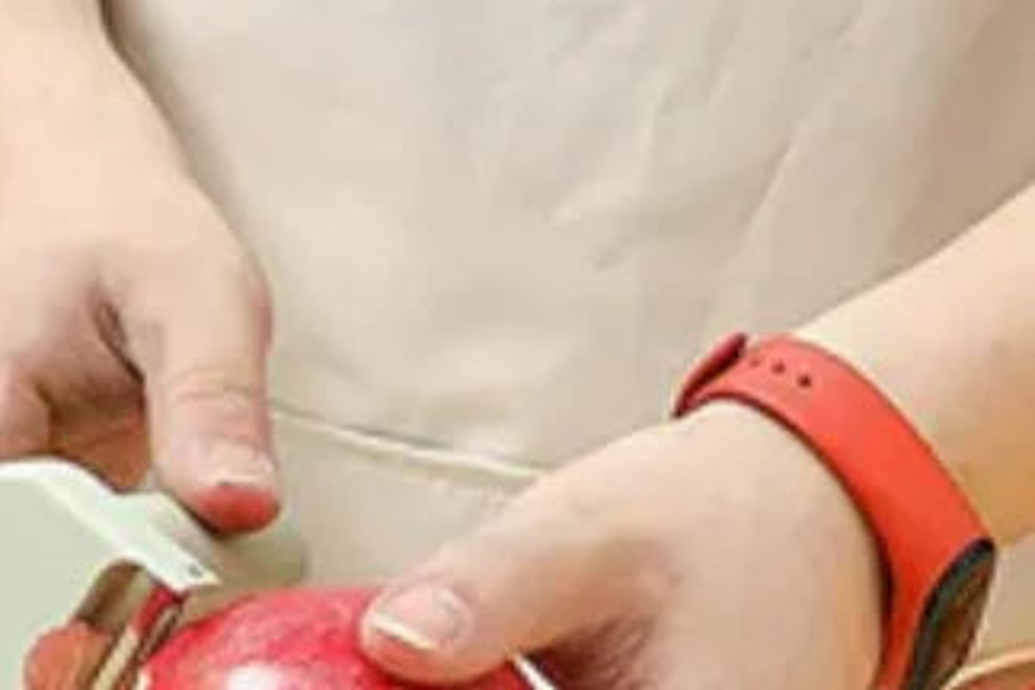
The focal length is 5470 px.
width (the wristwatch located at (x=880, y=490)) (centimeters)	1.5
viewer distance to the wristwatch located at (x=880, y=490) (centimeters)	92.6
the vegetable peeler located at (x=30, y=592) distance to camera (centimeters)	89.6
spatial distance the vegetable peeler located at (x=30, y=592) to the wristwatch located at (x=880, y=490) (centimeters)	14.7
